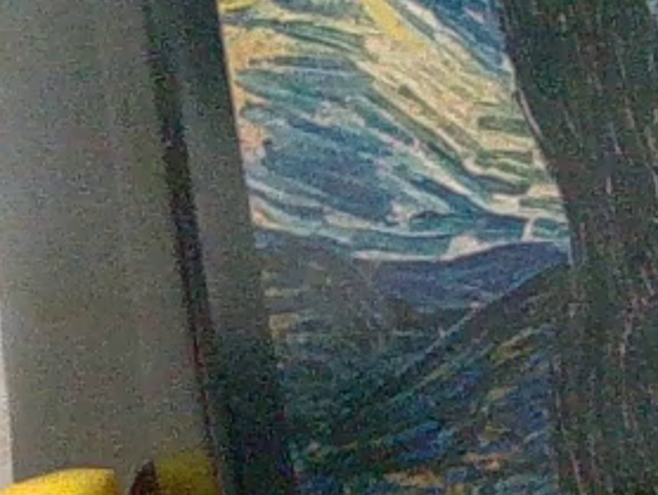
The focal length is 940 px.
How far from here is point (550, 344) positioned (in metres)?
0.090

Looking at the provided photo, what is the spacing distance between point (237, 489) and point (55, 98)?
0.181 feet

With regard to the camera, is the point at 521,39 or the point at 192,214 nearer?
the point at 192,214

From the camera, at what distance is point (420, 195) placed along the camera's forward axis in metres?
0.086

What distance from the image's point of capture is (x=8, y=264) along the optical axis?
140 millimetres

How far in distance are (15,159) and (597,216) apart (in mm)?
78

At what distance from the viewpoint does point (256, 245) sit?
76mm

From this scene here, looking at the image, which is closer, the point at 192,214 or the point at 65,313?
the point at 192,214

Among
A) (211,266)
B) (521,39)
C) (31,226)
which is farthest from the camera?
(31,226)

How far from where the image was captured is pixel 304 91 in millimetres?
82

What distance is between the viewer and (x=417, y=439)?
0.261 feet

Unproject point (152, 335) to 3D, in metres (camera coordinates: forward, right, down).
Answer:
(0.081, -0.015, 0.007)

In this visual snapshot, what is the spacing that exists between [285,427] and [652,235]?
0.049 metres

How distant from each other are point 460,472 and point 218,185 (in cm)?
3.2

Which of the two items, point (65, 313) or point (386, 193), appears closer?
point (386, 193)

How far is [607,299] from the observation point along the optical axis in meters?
0.095

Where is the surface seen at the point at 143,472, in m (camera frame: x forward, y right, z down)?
(0.086, -0.016, 0.020)

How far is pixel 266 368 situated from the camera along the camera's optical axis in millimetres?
74

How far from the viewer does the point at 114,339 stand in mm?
91

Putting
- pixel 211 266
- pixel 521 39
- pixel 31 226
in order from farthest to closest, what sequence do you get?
pixel 31 226 > pixel 521 39 > pixel 211 266

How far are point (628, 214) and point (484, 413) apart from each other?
0.030 meters

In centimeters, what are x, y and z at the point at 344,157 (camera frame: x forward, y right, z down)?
(8.3, 0.1, -0.8)
